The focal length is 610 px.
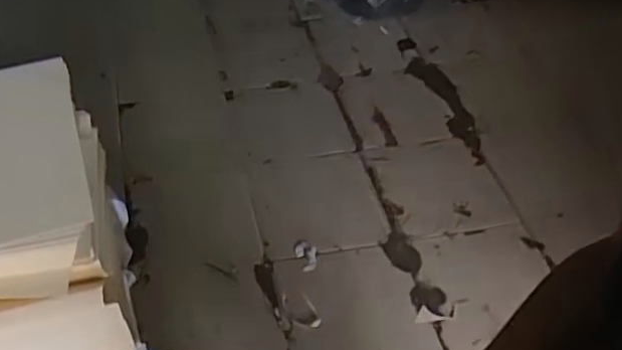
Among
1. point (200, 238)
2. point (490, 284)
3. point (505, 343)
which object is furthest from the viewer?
point (200, 238)

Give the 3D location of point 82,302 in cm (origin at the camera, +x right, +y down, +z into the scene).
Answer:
(-16.9, 9.5, 43.4)

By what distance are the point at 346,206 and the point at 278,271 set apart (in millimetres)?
373

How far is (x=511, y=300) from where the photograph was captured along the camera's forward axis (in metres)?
1.370

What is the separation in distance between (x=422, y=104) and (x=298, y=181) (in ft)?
1.558

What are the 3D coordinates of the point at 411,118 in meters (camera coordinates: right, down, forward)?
(0.276, -0.157, 1.791)

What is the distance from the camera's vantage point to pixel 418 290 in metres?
1.375

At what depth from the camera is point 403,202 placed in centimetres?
153.7

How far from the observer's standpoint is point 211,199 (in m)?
1.560

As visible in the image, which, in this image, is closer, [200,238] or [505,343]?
[505,343]

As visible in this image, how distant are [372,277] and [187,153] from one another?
21.37 inches

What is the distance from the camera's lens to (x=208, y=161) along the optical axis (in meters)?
1.537

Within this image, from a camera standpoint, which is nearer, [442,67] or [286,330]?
[286,330]

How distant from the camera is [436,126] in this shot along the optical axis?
1773mm

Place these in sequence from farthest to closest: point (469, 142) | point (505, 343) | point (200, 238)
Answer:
point (469, 142)
point (200, 238)
point (505, 343)

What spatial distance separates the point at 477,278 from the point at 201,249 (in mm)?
667

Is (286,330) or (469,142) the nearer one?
(286,330)

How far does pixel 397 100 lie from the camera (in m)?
1.830

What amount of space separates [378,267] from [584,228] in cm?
50.9

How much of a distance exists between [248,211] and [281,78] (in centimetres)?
45.8

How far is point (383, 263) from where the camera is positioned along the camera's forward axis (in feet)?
4.598

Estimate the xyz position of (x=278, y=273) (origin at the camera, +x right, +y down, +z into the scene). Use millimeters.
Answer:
(-72, 216, 1339)

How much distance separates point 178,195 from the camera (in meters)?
1.528
